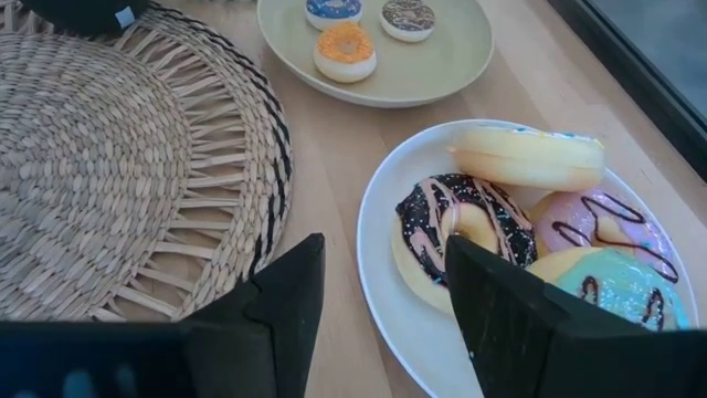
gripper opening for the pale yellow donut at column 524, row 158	3 centimeters.
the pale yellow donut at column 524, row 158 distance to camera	19 centimeters.
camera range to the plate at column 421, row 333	19 centimeters.
